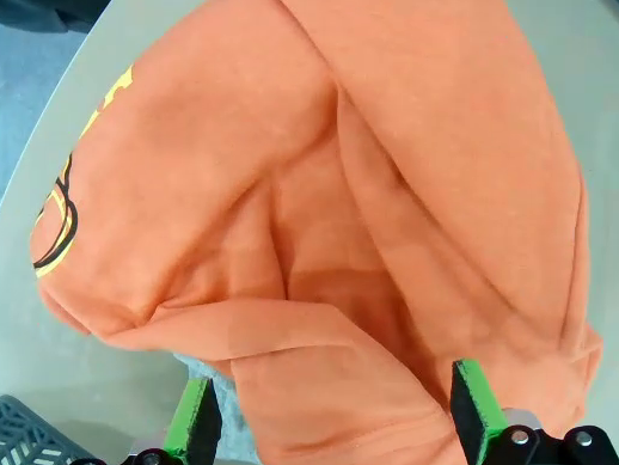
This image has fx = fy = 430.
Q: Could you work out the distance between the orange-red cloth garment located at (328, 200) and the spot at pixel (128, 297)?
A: Approximately 95 mm.
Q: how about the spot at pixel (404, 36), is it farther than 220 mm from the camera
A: No.
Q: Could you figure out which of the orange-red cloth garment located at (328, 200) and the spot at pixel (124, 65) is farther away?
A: The spot at pixel (124, 65).
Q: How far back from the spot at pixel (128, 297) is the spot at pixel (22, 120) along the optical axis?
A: Approximately 889 mm.
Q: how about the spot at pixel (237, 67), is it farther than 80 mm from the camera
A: Yes.
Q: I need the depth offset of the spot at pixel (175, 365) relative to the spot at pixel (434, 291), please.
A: Approximately 87 mm.
